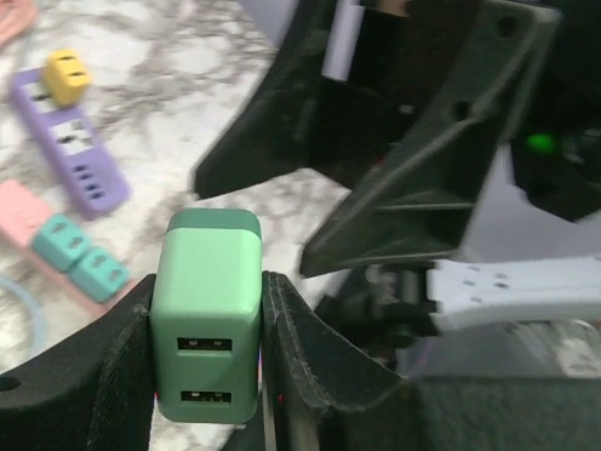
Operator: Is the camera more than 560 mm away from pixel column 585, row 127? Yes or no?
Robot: No.
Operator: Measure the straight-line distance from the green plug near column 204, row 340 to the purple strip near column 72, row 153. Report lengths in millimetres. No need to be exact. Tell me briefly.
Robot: Around 431 mm, point to point.
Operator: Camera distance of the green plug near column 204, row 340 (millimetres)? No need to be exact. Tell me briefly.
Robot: Maybe 119 mm.
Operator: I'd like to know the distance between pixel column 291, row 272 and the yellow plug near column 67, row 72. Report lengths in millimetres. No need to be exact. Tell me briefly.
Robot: Best guess: 344 mm.
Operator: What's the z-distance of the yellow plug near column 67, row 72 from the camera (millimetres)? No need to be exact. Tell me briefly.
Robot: 464 mm, roughly.
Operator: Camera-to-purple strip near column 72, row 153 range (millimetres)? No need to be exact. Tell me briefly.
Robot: Somewhere near 488 mm.
